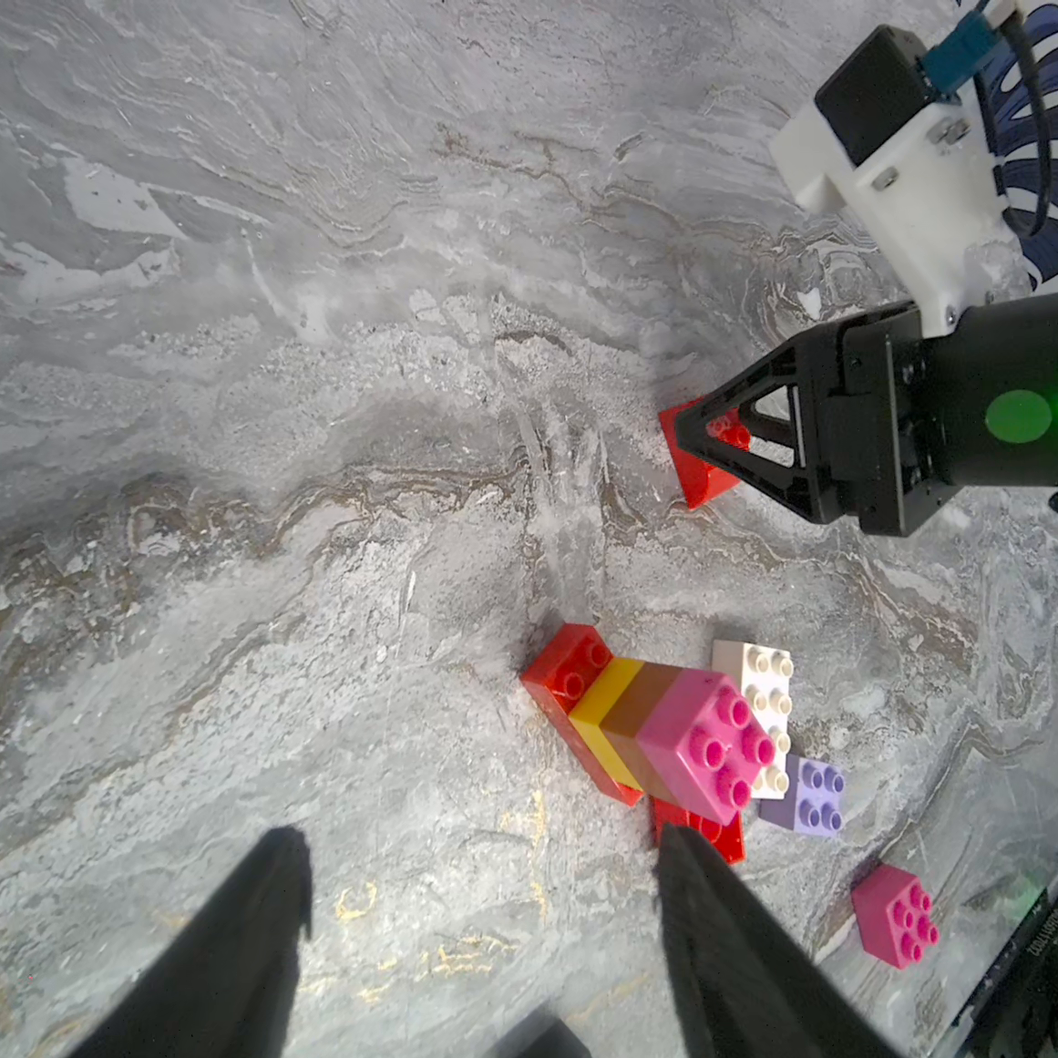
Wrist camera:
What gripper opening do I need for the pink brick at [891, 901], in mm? 38mm.
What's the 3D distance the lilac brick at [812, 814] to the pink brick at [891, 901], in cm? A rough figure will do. 8cm.
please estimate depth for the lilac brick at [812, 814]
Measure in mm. 291mm.
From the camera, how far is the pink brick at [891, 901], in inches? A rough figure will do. 12in.
